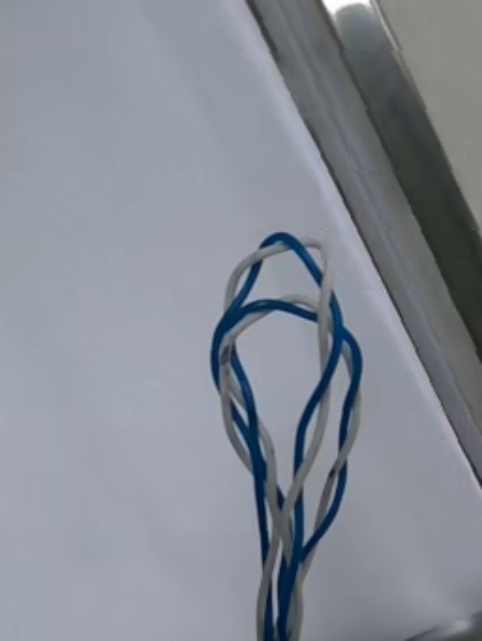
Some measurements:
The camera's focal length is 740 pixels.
> In this picture, how far from the camera is the metal tray located at (458, 315)?
0.167 m
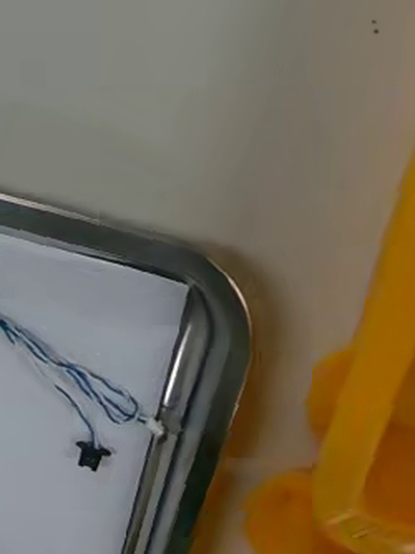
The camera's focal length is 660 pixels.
> In this picture, how far from the camera is the metal tray located at (214, 332)?
0.242 m
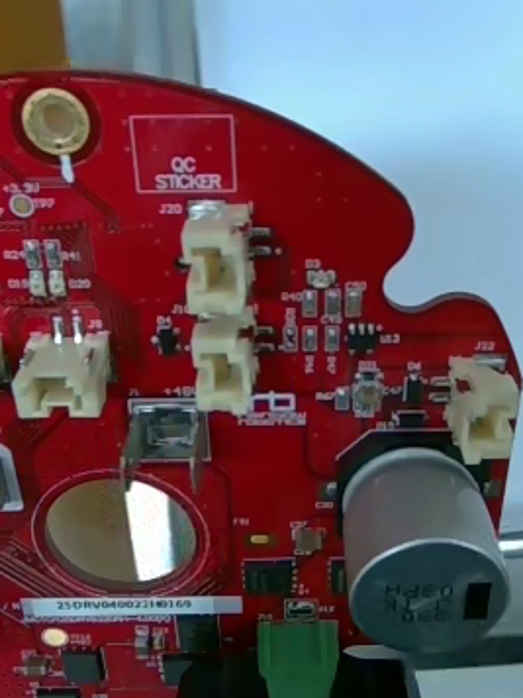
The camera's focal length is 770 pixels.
> In this picture, how far from the camera is the round red circuit board located at (143, 359)?
0.093 m
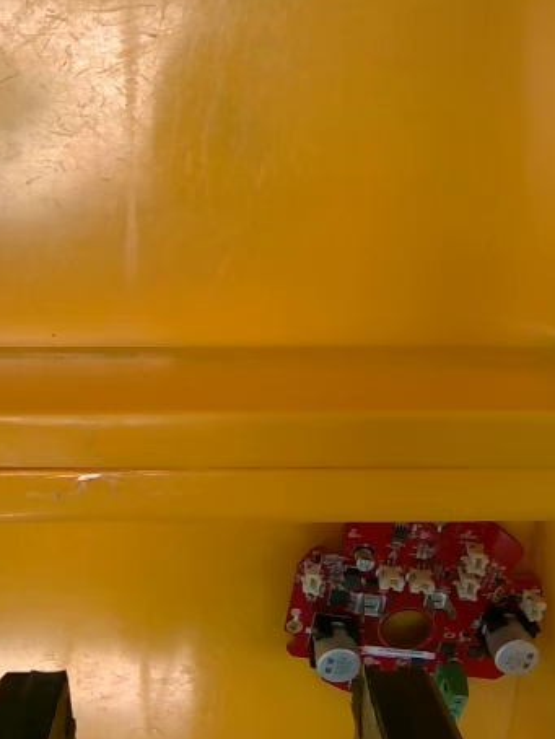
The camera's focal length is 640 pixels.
> In this picture, how far from the camera is the yellow bin located at (236, 127)?
0.208 m
